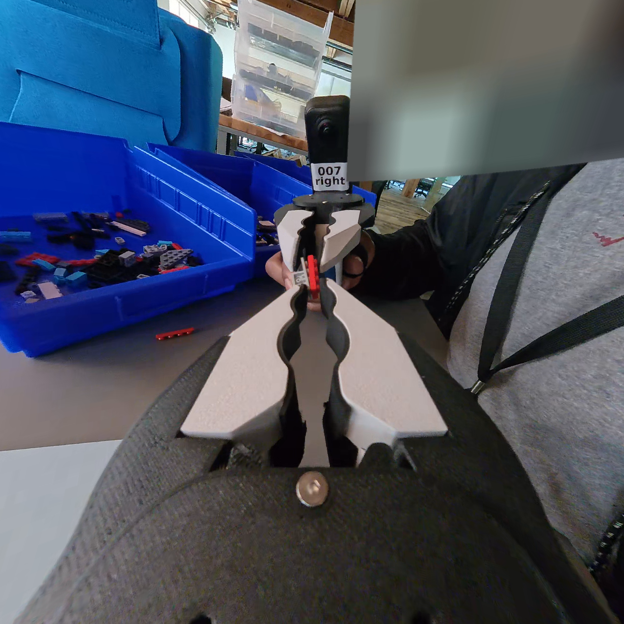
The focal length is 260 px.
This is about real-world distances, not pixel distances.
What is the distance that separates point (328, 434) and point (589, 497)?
6.74 inches

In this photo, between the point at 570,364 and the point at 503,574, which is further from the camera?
the point at 570,364

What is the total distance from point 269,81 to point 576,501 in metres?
1.80

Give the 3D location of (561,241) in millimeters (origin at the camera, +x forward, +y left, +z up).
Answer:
(207, -197, 56)

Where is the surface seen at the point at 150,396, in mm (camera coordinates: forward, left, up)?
(195, 120, -63)

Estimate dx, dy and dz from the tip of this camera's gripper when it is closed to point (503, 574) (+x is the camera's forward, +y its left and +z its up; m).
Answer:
(-0.112, -0.029, -0.057)

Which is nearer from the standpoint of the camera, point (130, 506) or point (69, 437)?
point (130, 506)

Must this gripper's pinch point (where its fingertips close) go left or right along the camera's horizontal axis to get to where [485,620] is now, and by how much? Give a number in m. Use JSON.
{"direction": "right", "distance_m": 0.024}

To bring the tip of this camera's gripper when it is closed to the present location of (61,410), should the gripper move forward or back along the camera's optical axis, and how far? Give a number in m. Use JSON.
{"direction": "forward", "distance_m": 0.019}

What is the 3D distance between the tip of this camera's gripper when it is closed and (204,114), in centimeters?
48.0

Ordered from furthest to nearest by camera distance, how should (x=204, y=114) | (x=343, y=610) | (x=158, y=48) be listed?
(x=204, y=114) → (x=158, y=48) → (x=343, y=610)

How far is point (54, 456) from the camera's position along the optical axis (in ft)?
0.49

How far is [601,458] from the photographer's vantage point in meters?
0.16

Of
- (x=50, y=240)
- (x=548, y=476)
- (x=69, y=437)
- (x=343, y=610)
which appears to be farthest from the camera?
(x=50, y=240)

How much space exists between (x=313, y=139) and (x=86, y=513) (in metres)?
0.29

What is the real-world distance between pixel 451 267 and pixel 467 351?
0.529 ft

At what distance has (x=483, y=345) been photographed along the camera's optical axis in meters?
0.25

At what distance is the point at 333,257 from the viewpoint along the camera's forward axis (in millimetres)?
176

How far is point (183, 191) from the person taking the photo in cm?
33.5

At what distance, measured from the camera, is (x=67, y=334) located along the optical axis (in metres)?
0.19

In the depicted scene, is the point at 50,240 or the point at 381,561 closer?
the point at 381,561

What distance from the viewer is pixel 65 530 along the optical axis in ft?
0.42

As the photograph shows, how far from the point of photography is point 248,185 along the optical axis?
0.57 metres

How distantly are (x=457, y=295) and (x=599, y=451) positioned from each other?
0.21 m

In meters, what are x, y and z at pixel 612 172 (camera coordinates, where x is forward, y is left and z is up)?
(0.185, -0.213, 0.098)

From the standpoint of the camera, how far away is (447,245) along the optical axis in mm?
403

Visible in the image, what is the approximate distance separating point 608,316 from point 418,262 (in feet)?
0.85
